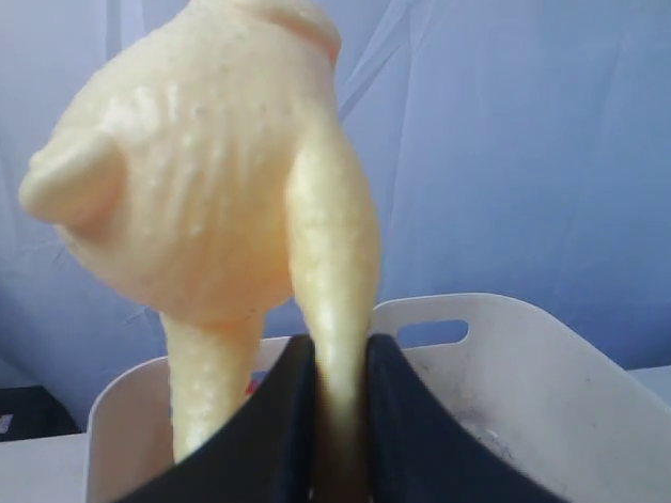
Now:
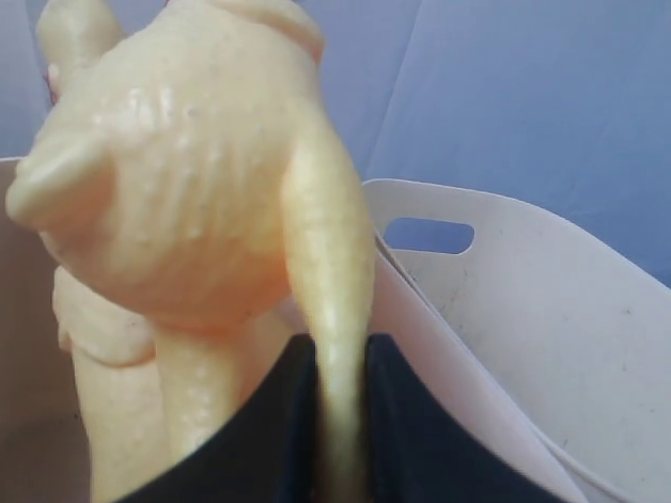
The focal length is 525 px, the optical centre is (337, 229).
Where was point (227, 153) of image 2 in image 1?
moved
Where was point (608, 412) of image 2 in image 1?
[590, 460]
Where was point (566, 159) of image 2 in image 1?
[555, 229]
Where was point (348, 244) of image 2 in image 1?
moved
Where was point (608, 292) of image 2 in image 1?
[575, 363]
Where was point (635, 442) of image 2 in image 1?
[610, 482]
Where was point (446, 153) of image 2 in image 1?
[449, 243]
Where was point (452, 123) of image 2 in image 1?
[449, 220]
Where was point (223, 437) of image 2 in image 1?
on the gripper
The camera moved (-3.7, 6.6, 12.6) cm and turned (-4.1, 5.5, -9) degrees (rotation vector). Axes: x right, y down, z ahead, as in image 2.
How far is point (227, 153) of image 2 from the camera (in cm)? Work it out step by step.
Same point in image 1: it moved, so can't triangulate
Depth by eye ≈ 11.5 cm
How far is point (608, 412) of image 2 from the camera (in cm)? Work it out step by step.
Same point in image 1: (590, 460)
Lens distortion: small
With the camera's turn undone = (590, 460) rotated by (4.1, -5.5, 9) degrees = (491, 439)
Shift in x = 491 - 608 = -117 px
Pixels from centre = 491 - 337 = 154 px
Depth = (focal length × move right - pixels from centre × move ahead) / shift = (525 × (-3.7) - 154 × 12.6) / (-117) = (-1942.5 - 1940.4) / (-117) = -3882.9 / (-117) = 33.2 cm
